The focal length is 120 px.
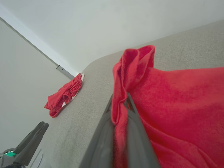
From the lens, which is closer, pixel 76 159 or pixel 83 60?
pixel 76 159

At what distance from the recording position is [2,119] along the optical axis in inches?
34.15

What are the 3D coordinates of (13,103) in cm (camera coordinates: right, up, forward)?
(-75.0, -14.9, 92.3)

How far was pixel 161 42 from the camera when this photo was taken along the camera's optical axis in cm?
34.8

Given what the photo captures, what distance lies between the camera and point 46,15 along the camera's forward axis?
2.682 ft

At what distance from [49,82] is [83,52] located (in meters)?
0.45

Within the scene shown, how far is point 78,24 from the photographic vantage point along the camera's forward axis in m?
0.73

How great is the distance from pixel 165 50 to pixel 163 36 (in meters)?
0.27

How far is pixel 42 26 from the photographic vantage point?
924 millimetres

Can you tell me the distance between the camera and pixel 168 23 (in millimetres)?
460

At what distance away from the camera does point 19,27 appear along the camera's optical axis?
1.01m

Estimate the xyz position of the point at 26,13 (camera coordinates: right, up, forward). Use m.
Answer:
(-0.622, 0.513, 0.904)

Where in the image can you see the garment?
(185, 105)

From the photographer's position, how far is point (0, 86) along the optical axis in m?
0.89

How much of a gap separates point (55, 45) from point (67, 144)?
0.94 m

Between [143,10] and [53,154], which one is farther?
[143,10]

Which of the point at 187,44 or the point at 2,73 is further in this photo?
the point at 2,73

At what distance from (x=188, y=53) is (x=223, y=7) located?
0.28 meters
